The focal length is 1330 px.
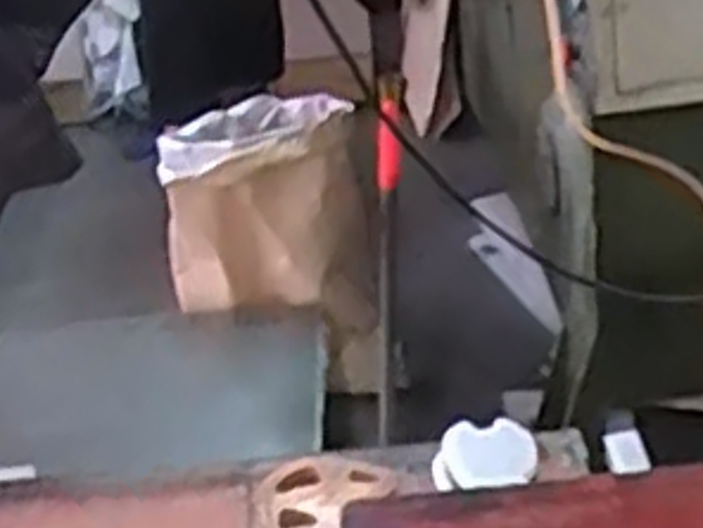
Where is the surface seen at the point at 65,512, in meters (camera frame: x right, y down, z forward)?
(-0.258, 0.223, 1.194)

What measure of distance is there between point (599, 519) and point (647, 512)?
2.7cm

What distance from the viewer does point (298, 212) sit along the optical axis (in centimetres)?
224.2

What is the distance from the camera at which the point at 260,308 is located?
234.1 centimetres

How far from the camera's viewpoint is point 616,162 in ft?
6.151

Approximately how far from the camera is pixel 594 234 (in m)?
1.994

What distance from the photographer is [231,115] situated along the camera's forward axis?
2448 millimetres

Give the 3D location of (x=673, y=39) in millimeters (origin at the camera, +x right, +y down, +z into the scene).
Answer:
(380, -269, 1621)

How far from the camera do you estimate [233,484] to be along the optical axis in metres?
1.197

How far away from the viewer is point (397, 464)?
3.880 ft

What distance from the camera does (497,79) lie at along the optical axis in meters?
2.873

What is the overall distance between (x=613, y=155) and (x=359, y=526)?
1.146 m

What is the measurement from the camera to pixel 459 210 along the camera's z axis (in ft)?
8.954

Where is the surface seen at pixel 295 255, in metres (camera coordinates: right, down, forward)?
(-0.097, -0.015, 2.296)
